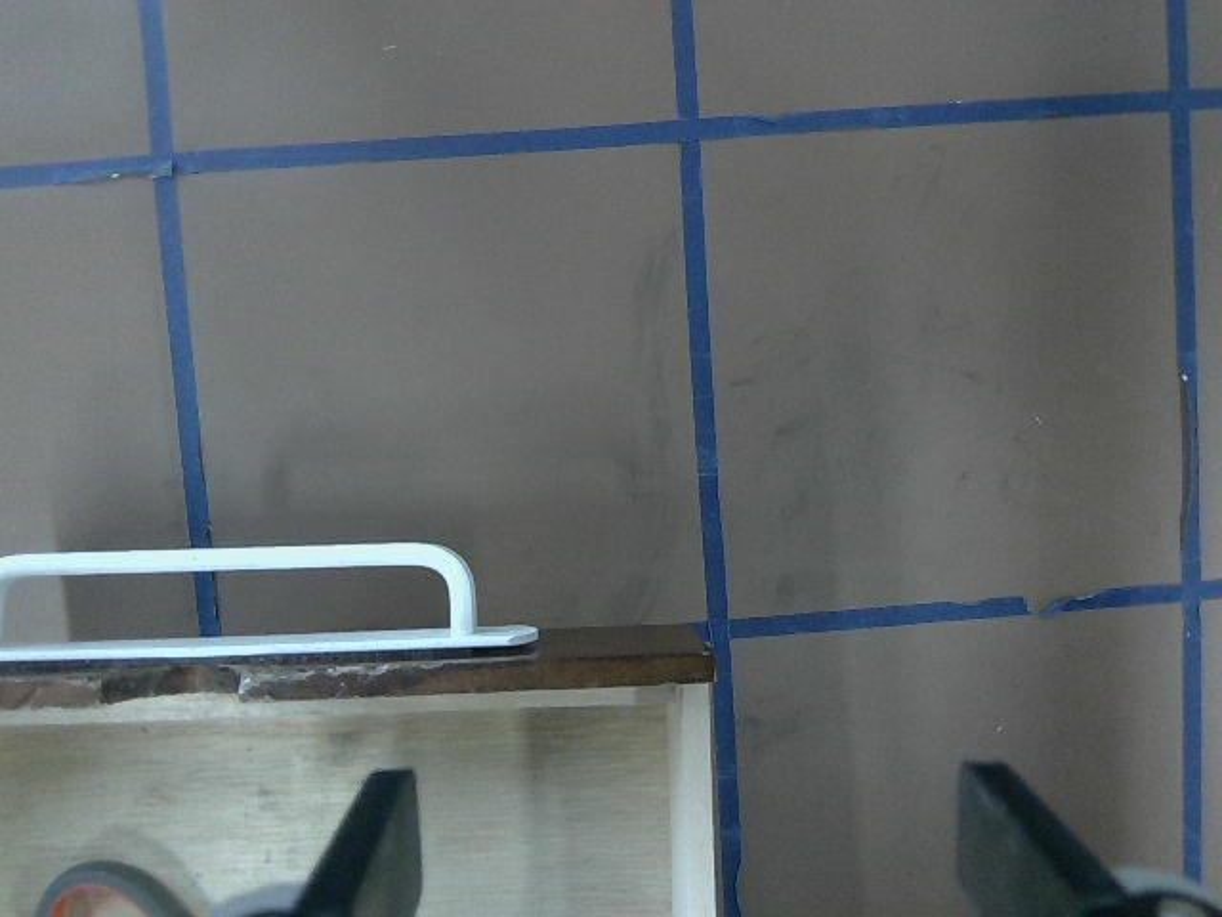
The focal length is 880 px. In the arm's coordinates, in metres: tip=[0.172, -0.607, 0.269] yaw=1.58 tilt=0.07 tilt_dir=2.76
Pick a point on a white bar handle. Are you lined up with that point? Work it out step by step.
White bar handle: pixel (251, 562)
Where the gripper would land: (646, 647)
Gap right in the image ≈ -0.180 m
Gap up in the image ≈ 0.005 m
Image right, in the arm's axes = (cos(yaw), sin(yaw)) = (cos(1.58), sin(1.58)) = (-0.009, 1.000)
Image up, in the arm's axes = (-sin(yaw), cos(yaw)) = (-1.000, -0.009)
Move = gap right × image right + gap up × image up = -0.180 × (-0.009, 1.000) + 0.005 × (-1.000, -0.009) = (-0.003, -0.180) m
Goal = tip + move = (0.172, -0.607) + (-0.003, -0.180) = (0.169, -0.787) m
Distance to move = √((-0.003)² + (-0.180)²) = 0.180 m
Lined up (within 0.02 m)? 0.180 ≥ 0.02, so no
